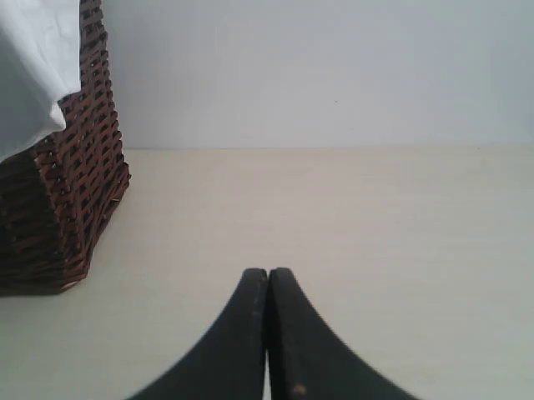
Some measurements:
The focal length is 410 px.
**Operator question: is the basket at (63, 187) to the gripper's left in this view? Write 1 for yes and 0 for no.**
1

**Give the along-axis distance from the fingertip plane to the basket at (63, 187).**
23.6 cm along the approach axis.

